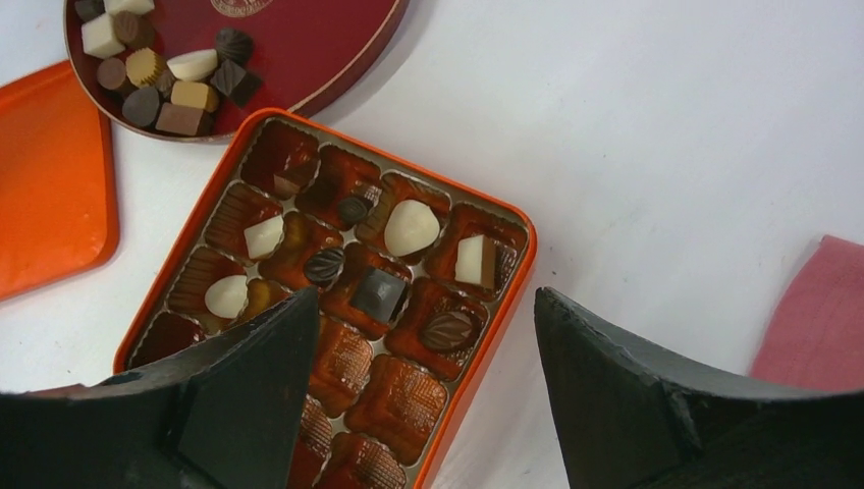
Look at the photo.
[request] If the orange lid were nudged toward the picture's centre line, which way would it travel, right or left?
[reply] Right
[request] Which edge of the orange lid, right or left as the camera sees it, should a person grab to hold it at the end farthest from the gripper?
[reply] Left
